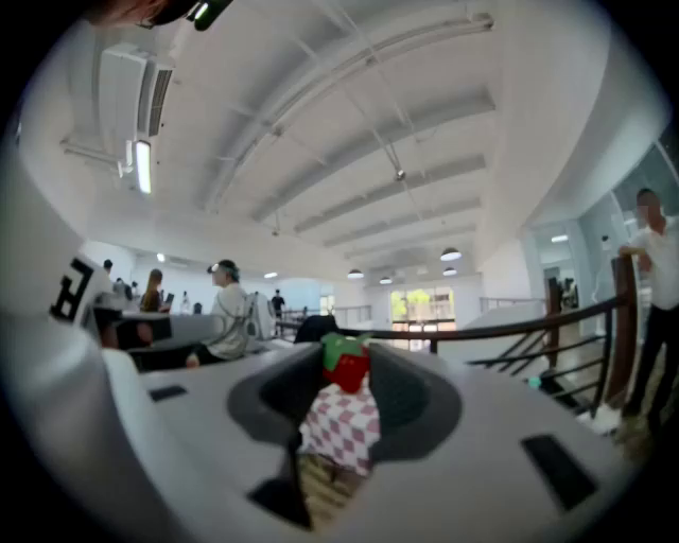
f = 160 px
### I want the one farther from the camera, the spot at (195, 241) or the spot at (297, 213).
the spot at (297, 213)

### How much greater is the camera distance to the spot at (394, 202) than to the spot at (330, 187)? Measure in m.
approximately 0.54 m

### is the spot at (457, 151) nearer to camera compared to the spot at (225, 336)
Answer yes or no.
no

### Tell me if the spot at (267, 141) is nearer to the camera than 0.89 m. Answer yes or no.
no

